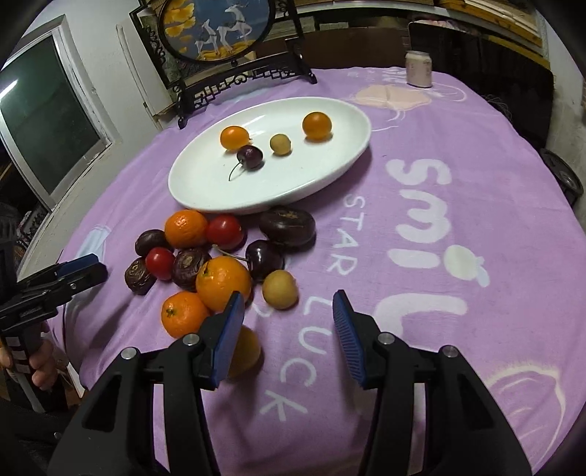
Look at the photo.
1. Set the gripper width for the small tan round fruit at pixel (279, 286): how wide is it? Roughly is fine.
about 2 cm
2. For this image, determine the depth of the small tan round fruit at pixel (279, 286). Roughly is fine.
about 14 cm
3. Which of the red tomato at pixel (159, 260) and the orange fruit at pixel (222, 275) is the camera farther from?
the red tomato
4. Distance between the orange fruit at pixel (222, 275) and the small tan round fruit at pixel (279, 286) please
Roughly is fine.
about 4 cm
